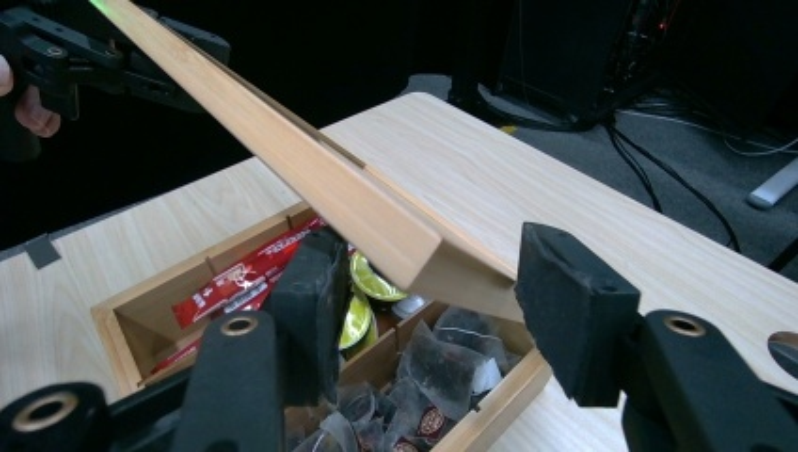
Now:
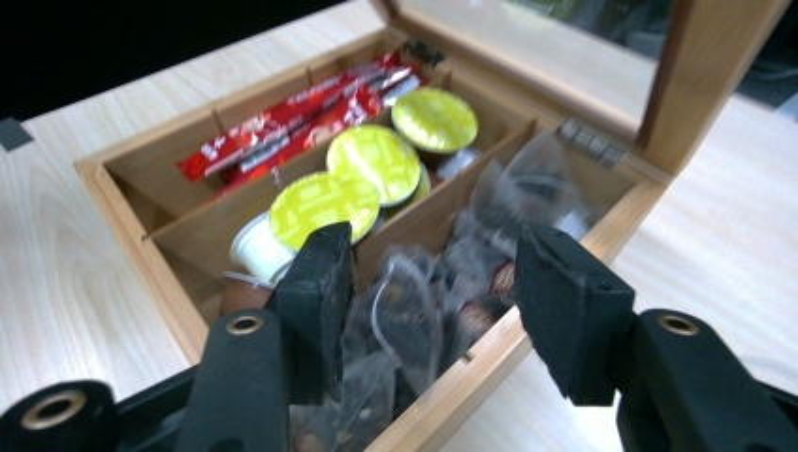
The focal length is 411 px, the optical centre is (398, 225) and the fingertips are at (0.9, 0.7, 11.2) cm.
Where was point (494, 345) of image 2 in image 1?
out of view
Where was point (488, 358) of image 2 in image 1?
out of view
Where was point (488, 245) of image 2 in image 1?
[420, 388]
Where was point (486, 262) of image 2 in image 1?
[419, 402]
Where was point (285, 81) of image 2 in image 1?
[266, 230]
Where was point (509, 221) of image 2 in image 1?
[436, 368]
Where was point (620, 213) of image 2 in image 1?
[522, 370]
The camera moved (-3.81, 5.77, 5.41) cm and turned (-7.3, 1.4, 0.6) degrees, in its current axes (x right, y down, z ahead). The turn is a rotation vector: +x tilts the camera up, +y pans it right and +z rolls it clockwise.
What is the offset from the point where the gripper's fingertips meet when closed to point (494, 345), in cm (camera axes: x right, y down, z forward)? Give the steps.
Match in image 1: out of view, so can't triangulate
Depth ~ 15.8 cm
Right of the camera = (x - centre x) * depth / focal length = (494 - 398) * 15.8 / 411 = 3.7 cm
Down from the camera = (y - centre y) * depth / focal length = (345 - 225) * 15.8 / 411 = 4.6 cm
From the fingertips = (right, down, depth) - fingertips = (3.7, 4.6, 15.8) - (0.9, 0.7, 11.2) = (2.8, 3.9, 4.6) cm
Would the fingertips close on that exact spot? no
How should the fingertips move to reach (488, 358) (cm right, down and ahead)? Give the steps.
Match in image 1: out of view, so can't triangulate
Depth ~ 15.5 cm
Right of the camera = (x - centre x) * depth / focal length = (488 - 398) * 15.5 / 411 = 3.4 cm
Down from the camera = (y - centre y) * depth / focal length = (358 - 225) * 15.5 / 411 = 5.0 cm
From the fingertips = (right, down, depth) - fingertips = (3.4, 5.0, 15.5) - (0.9, 0.7, 11.2) = (2.5, 4.3, 4.3) cm
Would the fingertips close on that exact spot? no
